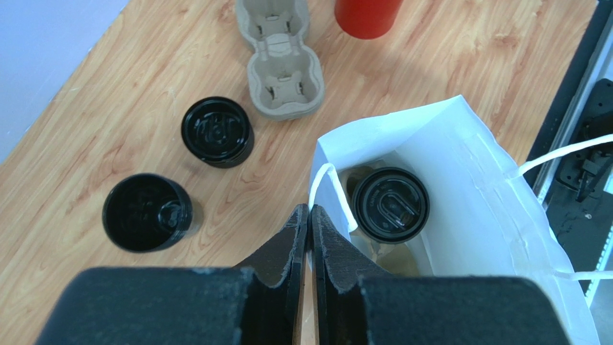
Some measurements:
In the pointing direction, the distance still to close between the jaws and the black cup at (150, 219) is 0.137 meters.
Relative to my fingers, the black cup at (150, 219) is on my left.
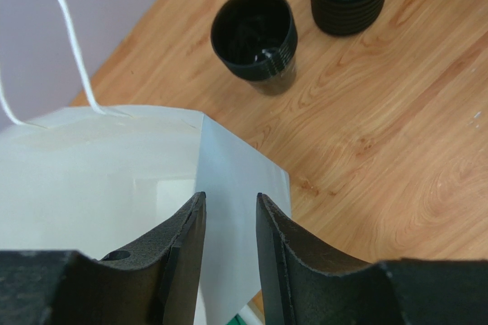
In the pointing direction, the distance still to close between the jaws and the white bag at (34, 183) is 0.074 meters.
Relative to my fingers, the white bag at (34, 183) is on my left.
